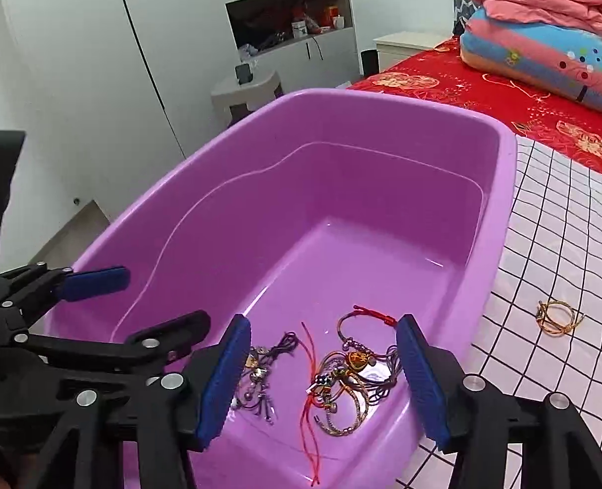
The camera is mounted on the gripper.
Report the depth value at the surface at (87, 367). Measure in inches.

The surface at (87, 367) sits about 3.7 in away.

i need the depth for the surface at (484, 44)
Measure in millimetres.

I'd estimate 702 mm.

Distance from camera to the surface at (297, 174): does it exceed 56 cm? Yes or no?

No.

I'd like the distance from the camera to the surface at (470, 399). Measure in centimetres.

6.8 cm or so.

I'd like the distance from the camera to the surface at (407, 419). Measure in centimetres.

That's 9.1 cm.

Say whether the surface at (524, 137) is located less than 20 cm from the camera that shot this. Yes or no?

No.

